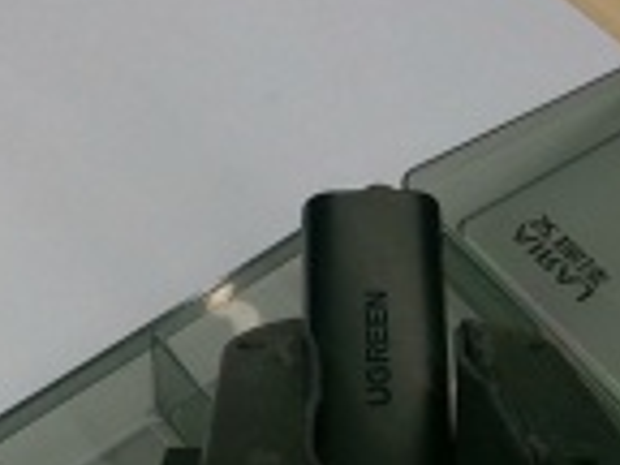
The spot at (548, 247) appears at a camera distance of 24 cm.
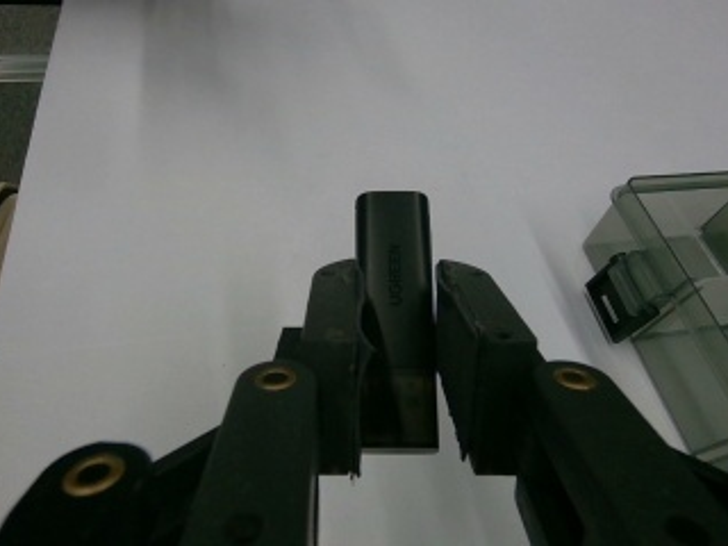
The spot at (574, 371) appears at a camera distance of 7 cm.
